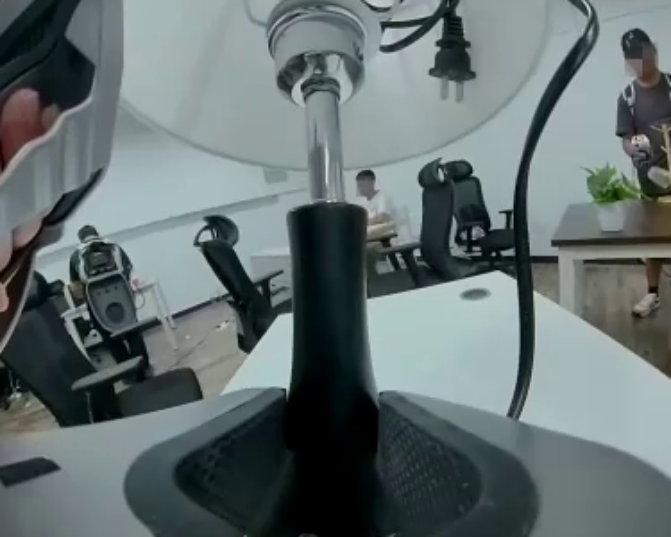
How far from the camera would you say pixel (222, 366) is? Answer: 2195 millimetres
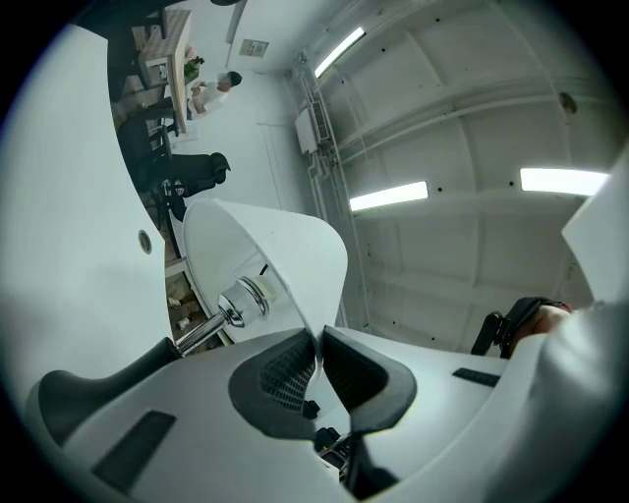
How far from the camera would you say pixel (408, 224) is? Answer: 2536 millimetres
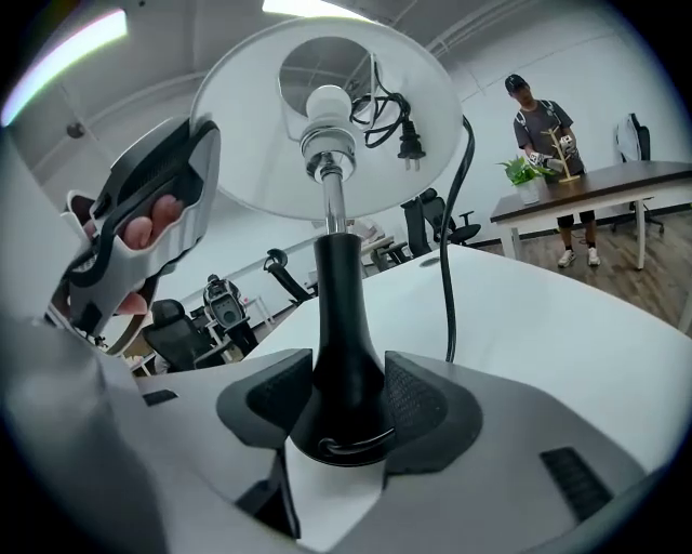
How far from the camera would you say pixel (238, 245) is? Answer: 3876 millimetres
